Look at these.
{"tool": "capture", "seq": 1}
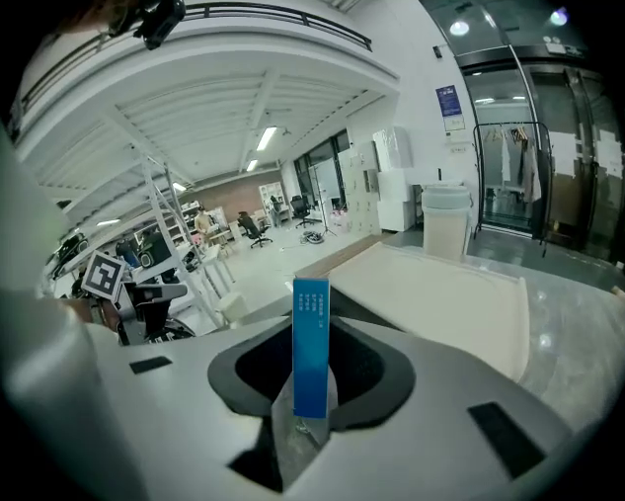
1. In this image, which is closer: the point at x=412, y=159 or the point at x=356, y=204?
It's the point at x=412, y=159.
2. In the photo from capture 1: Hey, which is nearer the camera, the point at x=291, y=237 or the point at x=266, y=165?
The point at x=291, y=237 is closest.
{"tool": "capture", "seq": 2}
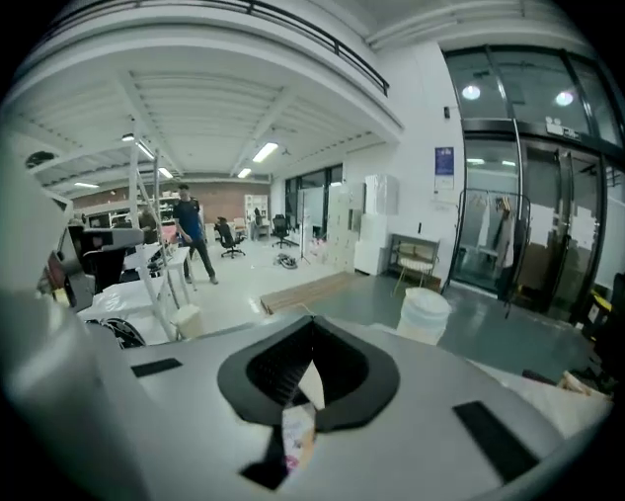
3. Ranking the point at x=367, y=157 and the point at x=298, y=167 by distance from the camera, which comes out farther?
the point at x=298, y=167
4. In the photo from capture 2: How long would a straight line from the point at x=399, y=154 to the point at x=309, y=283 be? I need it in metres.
Straight line: 2.63 m.
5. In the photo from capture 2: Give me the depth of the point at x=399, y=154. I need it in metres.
I'd estimate 2.01 m.
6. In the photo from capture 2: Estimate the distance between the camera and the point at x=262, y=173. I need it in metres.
That's 5.19 m.
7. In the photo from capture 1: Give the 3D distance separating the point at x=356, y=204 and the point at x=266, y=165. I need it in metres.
Somewhere around 4.12 m.
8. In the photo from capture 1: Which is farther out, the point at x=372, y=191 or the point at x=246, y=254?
Probably the point at x=246, y=254.
